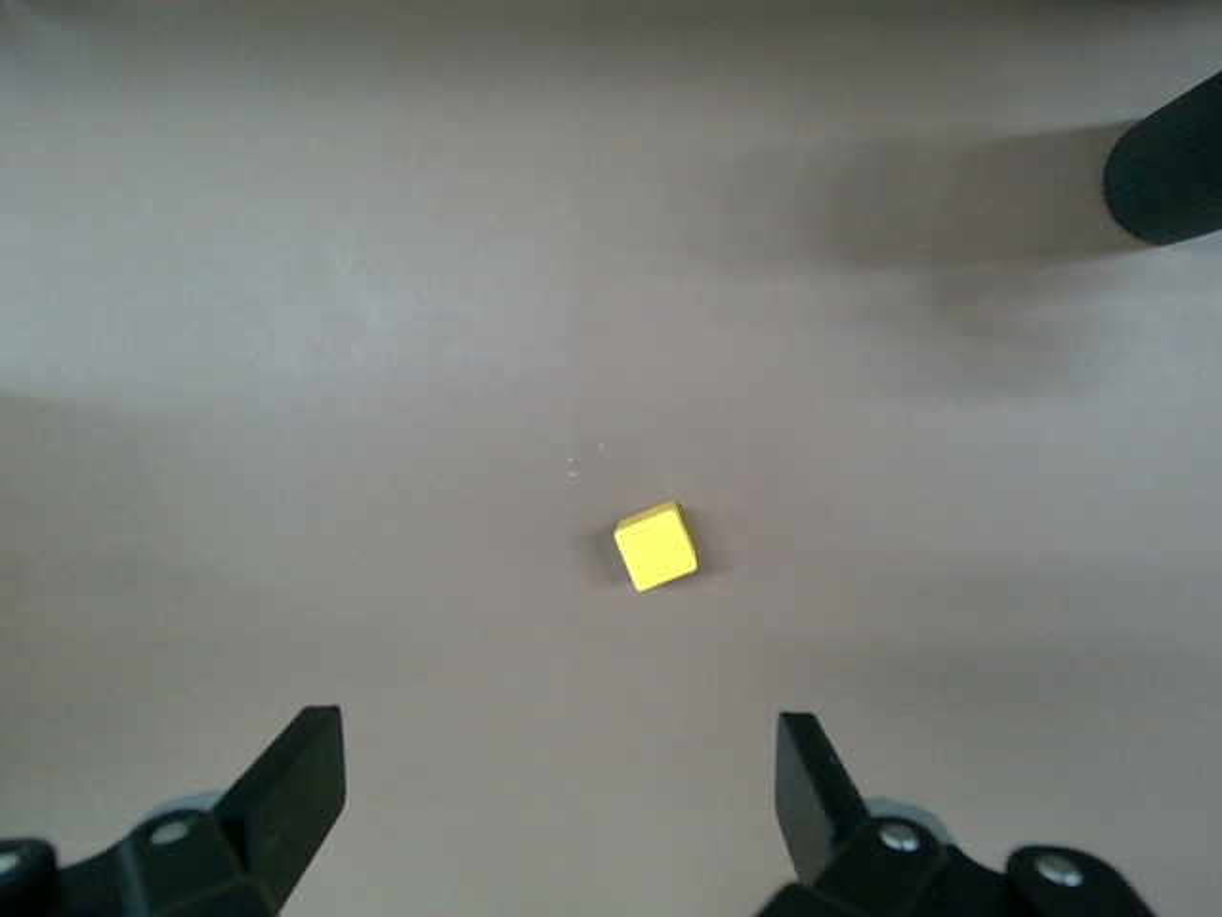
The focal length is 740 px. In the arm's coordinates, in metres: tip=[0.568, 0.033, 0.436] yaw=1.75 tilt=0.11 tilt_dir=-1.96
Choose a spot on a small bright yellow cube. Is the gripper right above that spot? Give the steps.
Small bright yellow cube: at (655, 543)
Spot straight below the gripper: (649, 503)
Offset right in the picture ~ 0.007 m
Offset up in the picture ~ -0.025 m
Picture right, in the arm's axes = (cos(yaw), sin(yaw)) = (cos(1.75), sin(1.75)) = (-0.178, 0.984)
Picture up, in the arm's axes = (-sin(yaw), cos(yaw)) = (-0.984, -0.178)
Move = offset right * picture right + offset up * picture up = 0.007 * (-0.178, 0.984) + (-0.025) * (-0.984, -0.178) = (0.023, 0.011) m
Target = tip + move = (0.568, 0.033) + (0.023, 0.011) = (0.591, 0.044) m
Length of the move = sqrt(0.023**2 + 0.011**2) = 0.025 m
Lined up (within 0.02 m)? 0.025 >= 0.02, so no
